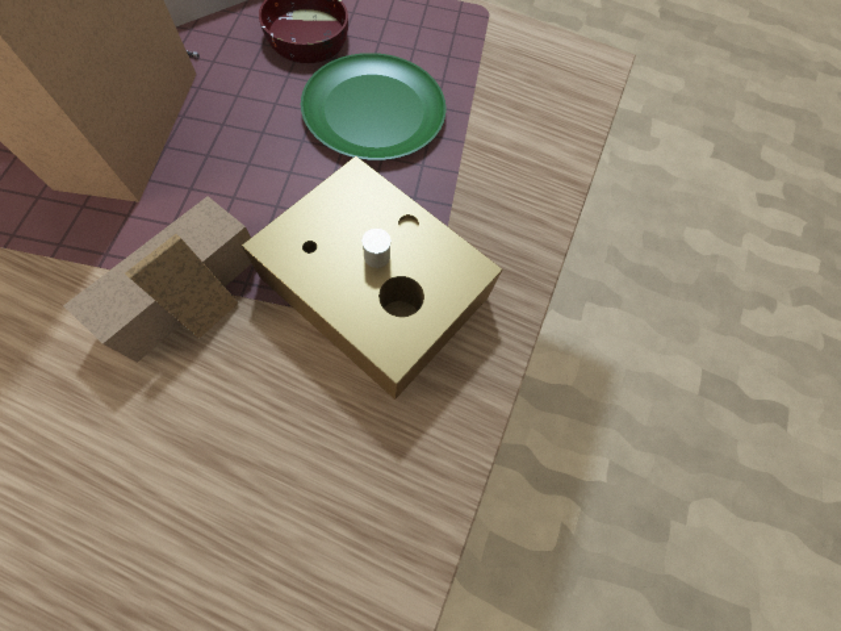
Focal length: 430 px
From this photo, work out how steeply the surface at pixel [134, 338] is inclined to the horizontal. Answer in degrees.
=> 90°.
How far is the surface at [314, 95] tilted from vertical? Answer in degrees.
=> 70°.
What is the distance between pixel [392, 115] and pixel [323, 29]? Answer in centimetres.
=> 14.5 cm.
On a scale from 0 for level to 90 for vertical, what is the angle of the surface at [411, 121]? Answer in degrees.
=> 0°.
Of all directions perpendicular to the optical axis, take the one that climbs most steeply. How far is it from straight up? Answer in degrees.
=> 67°.
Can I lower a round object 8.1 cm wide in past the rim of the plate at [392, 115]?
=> Yes.
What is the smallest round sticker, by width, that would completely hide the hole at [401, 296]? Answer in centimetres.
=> 3.4 cm.
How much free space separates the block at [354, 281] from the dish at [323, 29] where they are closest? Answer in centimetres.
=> 17.8 cm.
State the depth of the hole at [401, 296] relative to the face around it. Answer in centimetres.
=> 4.6 cm.
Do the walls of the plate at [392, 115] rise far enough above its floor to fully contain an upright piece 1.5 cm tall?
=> No.
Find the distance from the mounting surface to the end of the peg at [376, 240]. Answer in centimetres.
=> 2.2 cm.
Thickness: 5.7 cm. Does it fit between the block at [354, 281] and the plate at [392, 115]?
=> No.
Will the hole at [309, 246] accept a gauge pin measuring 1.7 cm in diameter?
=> No.
